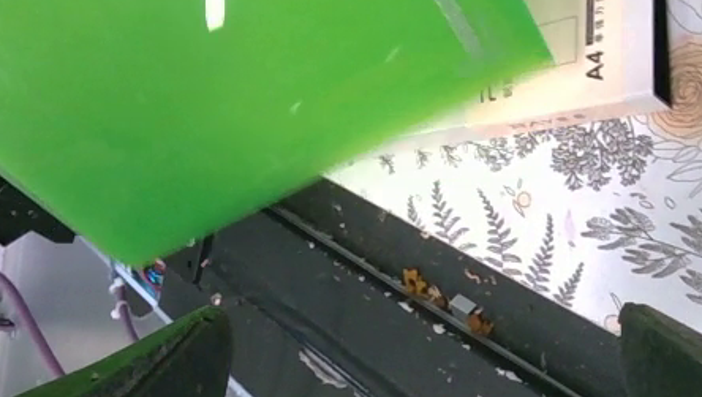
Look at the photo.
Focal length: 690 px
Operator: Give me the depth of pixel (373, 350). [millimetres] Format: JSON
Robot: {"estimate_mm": 396}
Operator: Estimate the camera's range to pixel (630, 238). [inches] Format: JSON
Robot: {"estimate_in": 11.2}
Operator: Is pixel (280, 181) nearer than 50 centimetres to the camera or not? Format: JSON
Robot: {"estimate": true}
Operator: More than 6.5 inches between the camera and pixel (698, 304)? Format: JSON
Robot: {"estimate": true}
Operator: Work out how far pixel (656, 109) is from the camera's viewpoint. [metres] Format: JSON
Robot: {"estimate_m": 0.274}
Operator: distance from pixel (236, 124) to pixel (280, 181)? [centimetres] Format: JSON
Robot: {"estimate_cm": 3.5}
